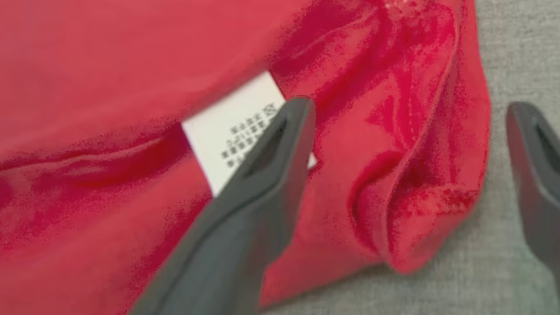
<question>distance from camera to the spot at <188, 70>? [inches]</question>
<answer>Approximately 7 inches</answer>
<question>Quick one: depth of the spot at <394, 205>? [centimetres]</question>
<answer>Approximately 11 centimetres</answer>
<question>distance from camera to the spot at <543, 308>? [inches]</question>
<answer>Approximately 4 inches</answer>
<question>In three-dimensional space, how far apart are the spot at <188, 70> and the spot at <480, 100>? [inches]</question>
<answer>Approximately 4 inches</answer>
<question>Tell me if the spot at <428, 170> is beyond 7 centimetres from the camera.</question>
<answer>Yes</answer>
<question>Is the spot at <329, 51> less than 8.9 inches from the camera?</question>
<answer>Yes</answer>
